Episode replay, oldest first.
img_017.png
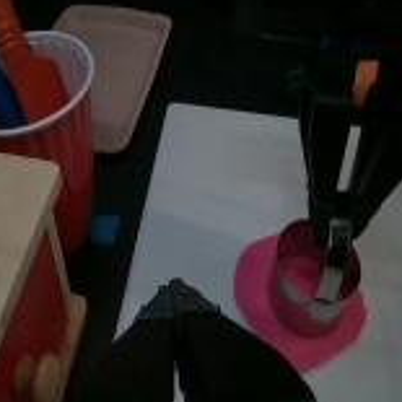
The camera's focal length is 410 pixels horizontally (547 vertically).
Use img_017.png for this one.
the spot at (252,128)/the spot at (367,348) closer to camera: the spot at (367,348)
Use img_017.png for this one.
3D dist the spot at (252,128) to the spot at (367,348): 19.4 cm
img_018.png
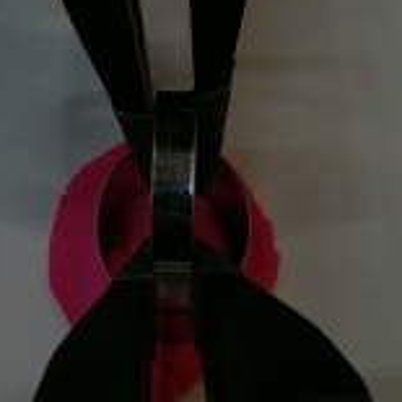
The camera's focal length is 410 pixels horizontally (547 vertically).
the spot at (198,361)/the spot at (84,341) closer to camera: the spot at (84,341)
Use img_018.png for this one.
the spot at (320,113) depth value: 16.8 cm
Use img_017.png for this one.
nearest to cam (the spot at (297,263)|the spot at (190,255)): the spot at (297,263)
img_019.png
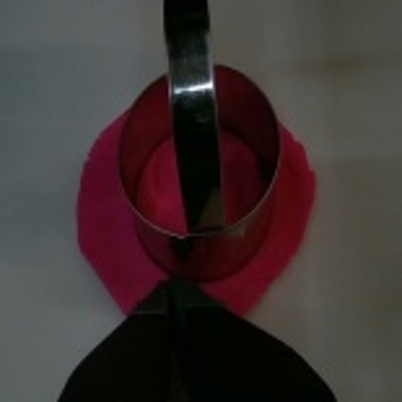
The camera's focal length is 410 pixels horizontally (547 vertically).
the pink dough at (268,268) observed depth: 14.5 cm
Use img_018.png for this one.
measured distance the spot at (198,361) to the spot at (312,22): 11.9 cm
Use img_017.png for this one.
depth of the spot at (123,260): 31.8 cm
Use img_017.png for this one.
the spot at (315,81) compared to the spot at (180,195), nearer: the spot at (315,81)
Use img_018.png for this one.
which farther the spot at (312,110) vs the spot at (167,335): the spot at (312,110)
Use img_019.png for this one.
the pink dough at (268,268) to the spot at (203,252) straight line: 2.8 cm
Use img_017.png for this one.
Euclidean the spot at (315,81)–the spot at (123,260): 17.8 cm
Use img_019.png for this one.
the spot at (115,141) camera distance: 16.9 cm
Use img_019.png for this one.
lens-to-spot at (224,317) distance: 11.0 cm
